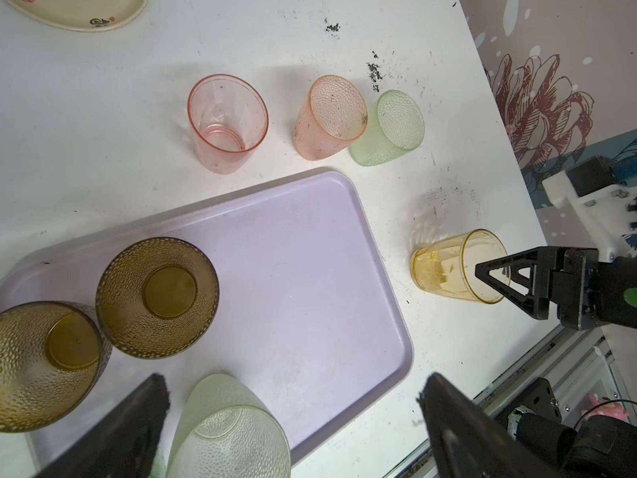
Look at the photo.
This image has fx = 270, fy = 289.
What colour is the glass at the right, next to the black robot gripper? yellow
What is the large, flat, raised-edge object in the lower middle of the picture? a serving tray
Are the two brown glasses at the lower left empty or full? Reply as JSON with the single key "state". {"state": "empty"}
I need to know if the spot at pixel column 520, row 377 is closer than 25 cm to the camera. No
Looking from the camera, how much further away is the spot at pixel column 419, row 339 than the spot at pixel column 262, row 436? Approximately 21.8 cm
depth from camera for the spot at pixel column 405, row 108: Approximately 34.5 cm
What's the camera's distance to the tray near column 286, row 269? Approximately 32.0 cm
